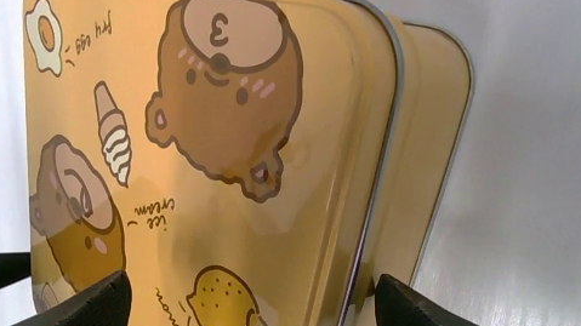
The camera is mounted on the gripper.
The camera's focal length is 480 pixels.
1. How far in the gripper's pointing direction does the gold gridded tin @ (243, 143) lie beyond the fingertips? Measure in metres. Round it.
0.02
